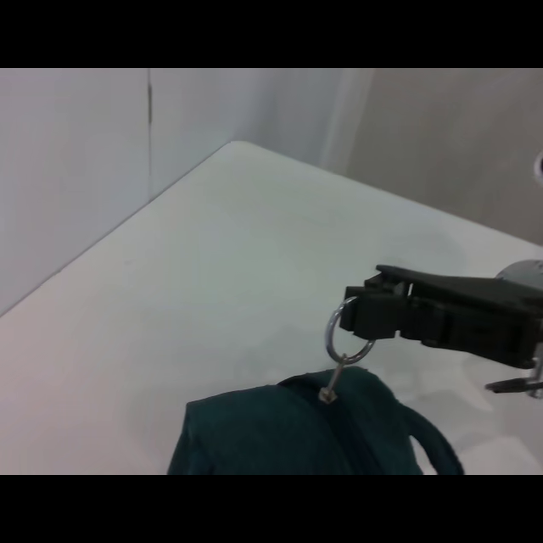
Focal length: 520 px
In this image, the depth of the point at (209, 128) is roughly 27.7 inches.
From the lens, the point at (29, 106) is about 15.9 inches away.
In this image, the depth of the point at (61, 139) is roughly 17.8 inches.
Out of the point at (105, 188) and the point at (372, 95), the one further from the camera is the point at (372, 95).
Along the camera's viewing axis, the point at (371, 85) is 54.7 inches out.
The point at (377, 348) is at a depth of 20.8 inches.
